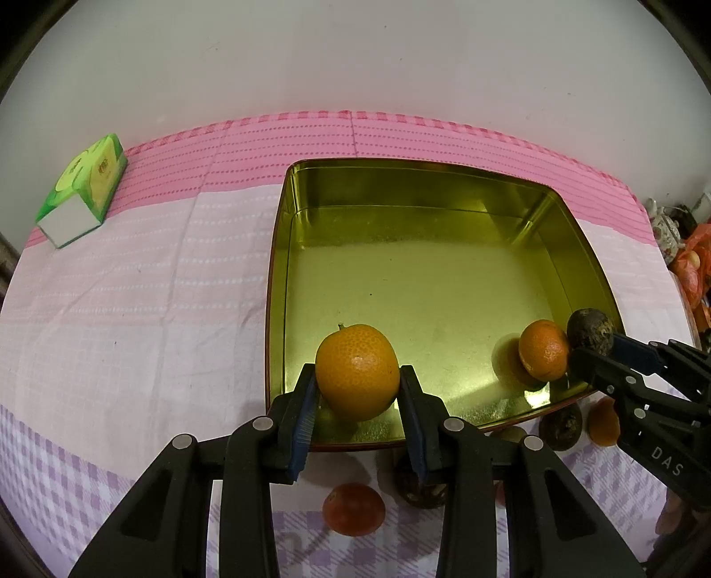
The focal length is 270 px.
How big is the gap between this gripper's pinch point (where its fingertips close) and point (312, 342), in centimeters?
4.5

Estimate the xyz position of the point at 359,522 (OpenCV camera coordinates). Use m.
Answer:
(0.001, 0.105, 0.098)

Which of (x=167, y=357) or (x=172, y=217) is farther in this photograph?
(x=172, y=217)

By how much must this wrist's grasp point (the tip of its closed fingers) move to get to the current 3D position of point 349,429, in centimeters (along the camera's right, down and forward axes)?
(-0.4, 3.8, 1.2)

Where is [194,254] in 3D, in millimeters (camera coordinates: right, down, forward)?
(-129, -37, 188)

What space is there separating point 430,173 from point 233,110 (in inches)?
11.34

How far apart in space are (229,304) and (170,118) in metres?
0.332

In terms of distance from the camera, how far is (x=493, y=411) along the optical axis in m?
0.151

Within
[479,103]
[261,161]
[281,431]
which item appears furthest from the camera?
[479,103]

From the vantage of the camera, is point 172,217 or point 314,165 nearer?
point 314,165

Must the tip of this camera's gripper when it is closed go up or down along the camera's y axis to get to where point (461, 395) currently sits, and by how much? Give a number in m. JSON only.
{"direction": "down", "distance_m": 0.025}

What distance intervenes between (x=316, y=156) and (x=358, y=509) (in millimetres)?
295

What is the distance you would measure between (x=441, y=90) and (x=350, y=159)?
23.8 cm

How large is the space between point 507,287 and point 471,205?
81 millimetres

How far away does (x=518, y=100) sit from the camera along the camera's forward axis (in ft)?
0.876

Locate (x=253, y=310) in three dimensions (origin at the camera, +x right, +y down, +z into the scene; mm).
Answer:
(-68, 6, 171)

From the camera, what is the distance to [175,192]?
0.223 meters

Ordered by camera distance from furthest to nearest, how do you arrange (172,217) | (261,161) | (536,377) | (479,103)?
(479,103) → (261,161) → (172,217) → (536,377)

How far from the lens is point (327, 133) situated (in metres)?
0.276

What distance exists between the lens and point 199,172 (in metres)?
0.237

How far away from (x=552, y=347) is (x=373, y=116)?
0.327 metres

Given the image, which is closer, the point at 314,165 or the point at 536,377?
the point at 536,377

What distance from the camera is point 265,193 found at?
221mm

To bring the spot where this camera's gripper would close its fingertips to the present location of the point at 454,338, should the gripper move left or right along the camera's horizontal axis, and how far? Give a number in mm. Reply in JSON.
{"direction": "right", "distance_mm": 65}

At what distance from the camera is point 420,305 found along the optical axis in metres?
0.181

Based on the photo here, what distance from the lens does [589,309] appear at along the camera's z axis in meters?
0.130

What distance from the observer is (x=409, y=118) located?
303 mm
